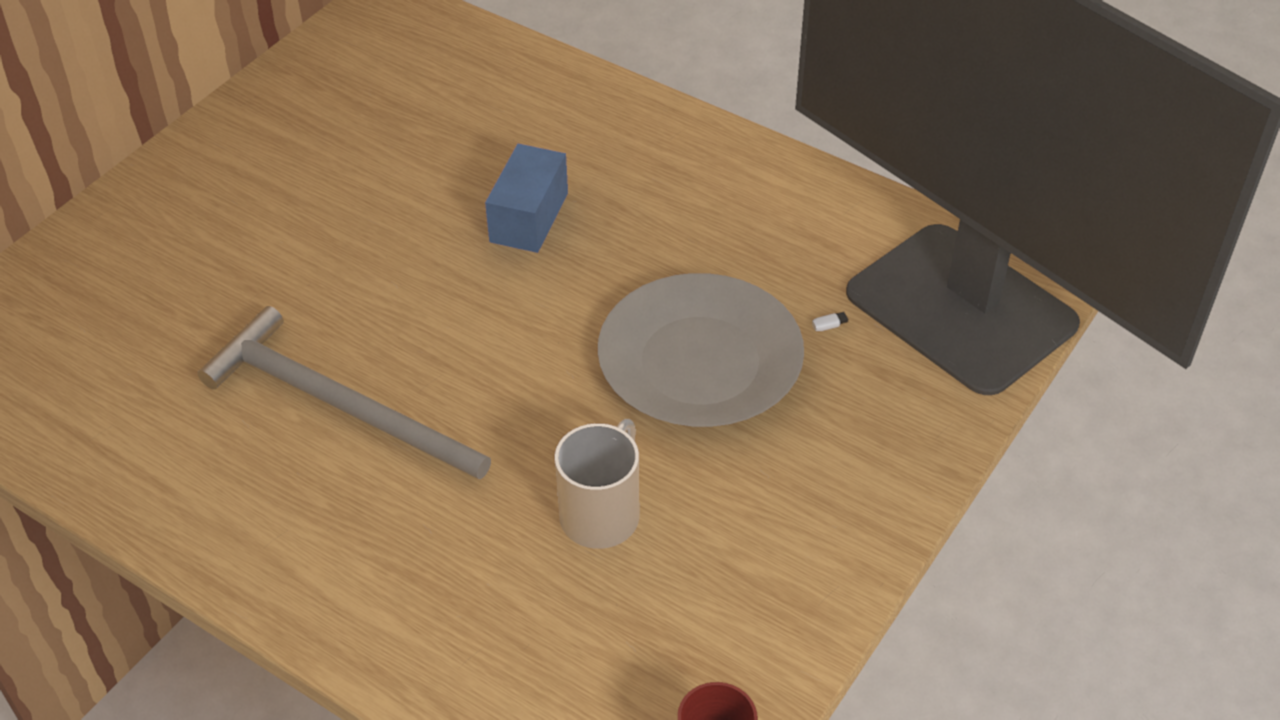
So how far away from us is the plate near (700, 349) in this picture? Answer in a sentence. That's 1.76 m.
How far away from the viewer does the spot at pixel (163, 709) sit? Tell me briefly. About 2.41 m.
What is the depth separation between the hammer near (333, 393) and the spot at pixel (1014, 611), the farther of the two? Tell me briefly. Close to 0.82 m.
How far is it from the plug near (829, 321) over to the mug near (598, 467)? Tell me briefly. Just about 0.33 m.
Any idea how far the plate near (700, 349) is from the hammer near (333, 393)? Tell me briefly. About 0.39 m apart.
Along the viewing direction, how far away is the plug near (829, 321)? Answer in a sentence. The camera is 1.77 m from the plug near (829, 321).
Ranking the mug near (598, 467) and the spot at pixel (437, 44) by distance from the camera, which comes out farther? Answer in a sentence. It's the spot at pixel (437, 44).
